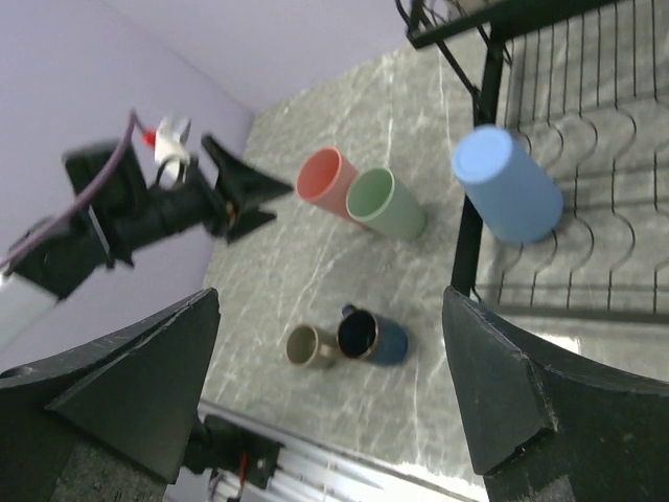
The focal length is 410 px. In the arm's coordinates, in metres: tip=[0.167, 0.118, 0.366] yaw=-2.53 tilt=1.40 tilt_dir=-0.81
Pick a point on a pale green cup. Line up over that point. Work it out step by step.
Pale green cup: pixel (374, 188)
Where the gripper would land: (578, 397)
Error right in the image ≈ -0.179 m
Error up in the image ≈ 0.282 m
Image right, in the arm's axes = (cos(yaw), sin(yaw)) = (cos(-2.53), sin(-2.53)) = (-0.819, -0.574)
Image up, in the arm's axes = (-sin(yaw), cos(yaw)) = (0.574, -0.819)
Move = error right × image right + error up × image up = -0.179 × (-0.819, -0.574) + 0.282 × (0.574, -0.819) = (0.308, -0.128) m
Goal = tip + move = (0.167, 0.118) + (0.308, -0.128) = (0.475, -0.010) m
Length of the move = √(0.308² + (-0.128)²) = 0.334 m
Lined up before moving (within 0.02 m)? 0.334 ≥ 0.02, so no
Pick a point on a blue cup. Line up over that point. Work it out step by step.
Blue cup: pixel (512, 192)
Where the gripper would land: (578, 397)
Error right in the image ≈ 0.007 m (measured in the arm's xy plane; from this camera angle, the point appears left of the landing spot)
Error up in the image ≈ 0.176 m
Image right, in the arm's axes = (cos(yaw), sin(yaw)) = (cos(-2.53), sin(-2.53)) = (-0.819, -0.574)
Image up, in the arm's axes = (-sin(yaw), cos(yaw)) = (0.574, -0.819)
Move = error right × image right + error up × image up = 0.007 × (-0.819, -0.574) + 0.176 × (0.574, -0.819) = (0.095, -0.148) m
Goal = tip + move = (0.167, 0.118) + (0.095, -0.148) = (0.262, -0.030) m
Length of the move = √(0.095² + (-0.148)²) = 0.176 m
Lined up before moving (within 0.02 m)? 0.176 ≥ 0.02, so no
